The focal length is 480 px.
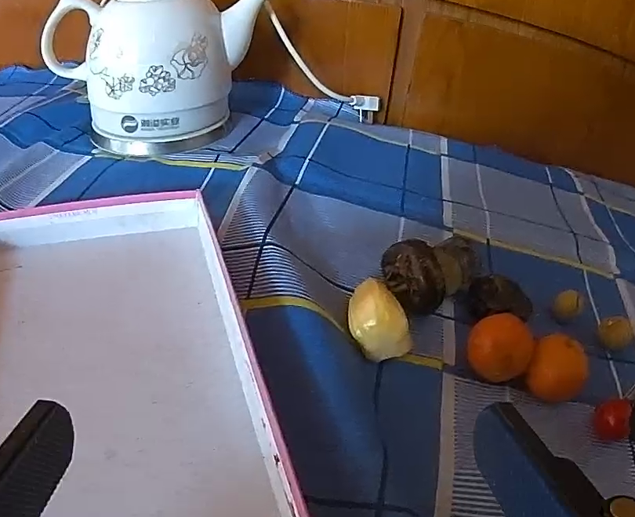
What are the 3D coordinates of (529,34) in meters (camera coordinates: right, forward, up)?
(0.265, 0.505, 0.272)

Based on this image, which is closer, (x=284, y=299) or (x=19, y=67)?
(x=284, y=299)

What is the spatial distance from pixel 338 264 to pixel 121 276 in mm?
148

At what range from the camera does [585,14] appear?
47.2 cm

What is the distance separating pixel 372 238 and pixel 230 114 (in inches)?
10.48

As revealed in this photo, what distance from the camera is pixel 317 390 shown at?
0.23 metres

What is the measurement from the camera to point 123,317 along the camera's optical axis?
0.879 feet

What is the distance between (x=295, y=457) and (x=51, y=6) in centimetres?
70.5

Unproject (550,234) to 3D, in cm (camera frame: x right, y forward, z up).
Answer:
(22.4, 42.3, 2.3)

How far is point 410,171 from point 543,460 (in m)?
0.42

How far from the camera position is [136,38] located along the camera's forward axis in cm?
38.3

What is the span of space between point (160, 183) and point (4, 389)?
0.23m

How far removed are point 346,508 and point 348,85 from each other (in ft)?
1.70

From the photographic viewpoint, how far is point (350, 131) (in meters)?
0.53

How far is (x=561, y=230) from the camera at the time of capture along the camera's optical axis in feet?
1.42

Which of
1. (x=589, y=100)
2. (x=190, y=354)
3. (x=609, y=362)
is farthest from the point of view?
(x=589, y=100)

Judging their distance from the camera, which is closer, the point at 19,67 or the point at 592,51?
the point at 592,51

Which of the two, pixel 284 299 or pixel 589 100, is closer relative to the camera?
pixel 284 299

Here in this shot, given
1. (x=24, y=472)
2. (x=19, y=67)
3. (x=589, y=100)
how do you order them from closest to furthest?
(x=24, y=472)
(x=589, y=100)
(x=19, y=67)

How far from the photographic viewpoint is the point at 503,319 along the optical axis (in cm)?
26.8

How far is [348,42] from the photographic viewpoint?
0.56 meters

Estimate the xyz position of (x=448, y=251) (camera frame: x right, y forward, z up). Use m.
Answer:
(0.089, 0.321, 0.005)

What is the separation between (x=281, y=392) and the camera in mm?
237
